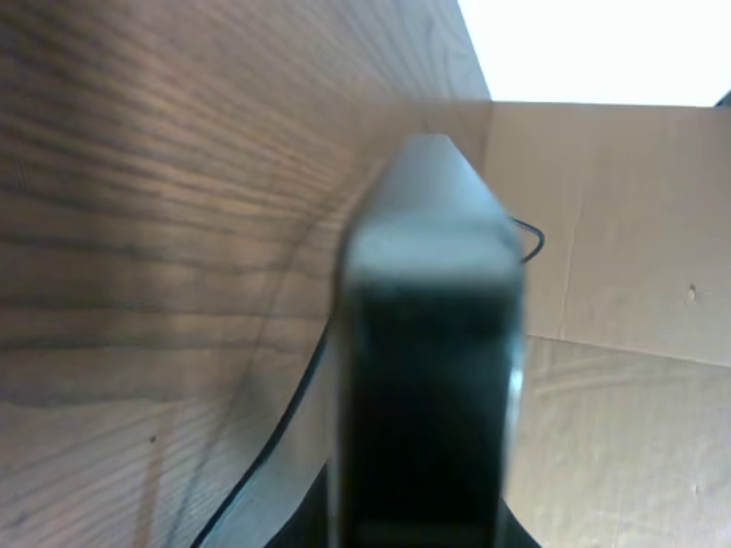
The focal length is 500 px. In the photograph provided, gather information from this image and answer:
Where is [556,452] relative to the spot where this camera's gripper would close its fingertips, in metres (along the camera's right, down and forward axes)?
(0.329, 0.281, 0.745)

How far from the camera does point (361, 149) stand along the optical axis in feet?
1.125

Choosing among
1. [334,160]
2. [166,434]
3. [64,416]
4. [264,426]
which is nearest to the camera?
[64,416]

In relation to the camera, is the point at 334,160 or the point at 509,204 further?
the point at 509,204

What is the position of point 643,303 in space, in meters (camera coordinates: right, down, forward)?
(0.457, 0.049, 0.775)

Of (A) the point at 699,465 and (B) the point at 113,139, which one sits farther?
(A) the point at 699,465

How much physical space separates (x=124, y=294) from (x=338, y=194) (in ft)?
0.559

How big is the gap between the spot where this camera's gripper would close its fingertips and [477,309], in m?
0.056

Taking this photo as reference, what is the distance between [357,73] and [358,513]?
30.5 cm

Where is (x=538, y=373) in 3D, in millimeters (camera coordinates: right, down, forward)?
(305, 176, 848)

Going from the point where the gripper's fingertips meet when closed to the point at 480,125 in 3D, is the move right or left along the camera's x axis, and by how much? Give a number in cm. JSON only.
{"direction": "right", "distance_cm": 17.9}

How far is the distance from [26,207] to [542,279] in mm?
808

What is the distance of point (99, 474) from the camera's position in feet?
0.553

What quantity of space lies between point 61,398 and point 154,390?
37 millimetres

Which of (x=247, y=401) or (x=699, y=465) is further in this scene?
(x=699, y=465)

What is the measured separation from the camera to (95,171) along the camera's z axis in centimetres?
15.3

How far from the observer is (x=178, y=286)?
7.59 inches

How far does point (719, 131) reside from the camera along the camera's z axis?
72.3cm

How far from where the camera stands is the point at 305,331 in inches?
11.70

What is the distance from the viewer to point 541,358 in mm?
845

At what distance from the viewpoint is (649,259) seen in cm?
77.0

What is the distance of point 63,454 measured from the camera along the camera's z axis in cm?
15.5

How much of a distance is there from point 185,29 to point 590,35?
0.568 m

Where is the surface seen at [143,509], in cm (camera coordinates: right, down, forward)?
(-8.2, 8.8, 19.0)

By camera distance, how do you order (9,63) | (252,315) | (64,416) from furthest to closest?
1. (252,315)
2. (64,416)
3. (9,63)

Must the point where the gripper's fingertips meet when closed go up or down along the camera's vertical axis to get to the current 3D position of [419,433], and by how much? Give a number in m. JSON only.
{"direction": "up", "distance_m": 0.017}

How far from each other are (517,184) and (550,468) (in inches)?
19.80
